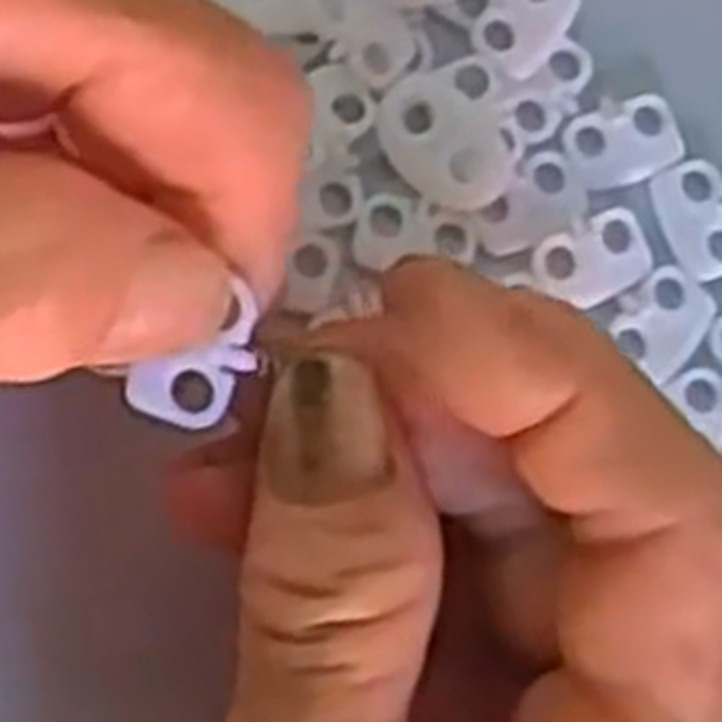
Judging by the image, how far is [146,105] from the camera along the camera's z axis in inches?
7.35

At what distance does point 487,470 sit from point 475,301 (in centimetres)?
2.4

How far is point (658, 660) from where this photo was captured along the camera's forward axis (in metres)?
0.192

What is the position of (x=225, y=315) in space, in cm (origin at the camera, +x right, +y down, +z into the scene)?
(-1.5, -0.5, 19.9)

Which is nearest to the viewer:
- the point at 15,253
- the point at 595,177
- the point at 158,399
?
the point at 15,253

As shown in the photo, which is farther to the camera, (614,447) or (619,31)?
(619,31)

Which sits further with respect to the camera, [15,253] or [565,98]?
[565,98]

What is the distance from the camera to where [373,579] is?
194mm

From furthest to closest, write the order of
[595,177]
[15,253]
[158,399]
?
[595,177] → [158,399] → [15,253]

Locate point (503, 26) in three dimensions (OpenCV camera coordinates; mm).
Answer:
(22, -51, 271)

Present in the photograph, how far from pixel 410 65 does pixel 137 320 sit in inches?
3.53

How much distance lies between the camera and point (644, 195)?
0.897 feet

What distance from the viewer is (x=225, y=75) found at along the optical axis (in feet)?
0.608

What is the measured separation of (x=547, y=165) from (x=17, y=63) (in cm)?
10.8

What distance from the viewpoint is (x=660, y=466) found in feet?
0.629

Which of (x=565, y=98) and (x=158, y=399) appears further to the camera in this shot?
(x=565, y=98)

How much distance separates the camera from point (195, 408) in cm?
20.4

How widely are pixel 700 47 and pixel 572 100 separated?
0.024 m

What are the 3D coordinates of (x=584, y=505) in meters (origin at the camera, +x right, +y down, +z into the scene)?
(0.024, 0.015, 0.195)

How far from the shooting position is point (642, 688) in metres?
0.192

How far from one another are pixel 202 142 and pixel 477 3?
94mm

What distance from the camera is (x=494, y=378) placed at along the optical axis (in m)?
0.196

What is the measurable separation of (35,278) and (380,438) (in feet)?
0.144
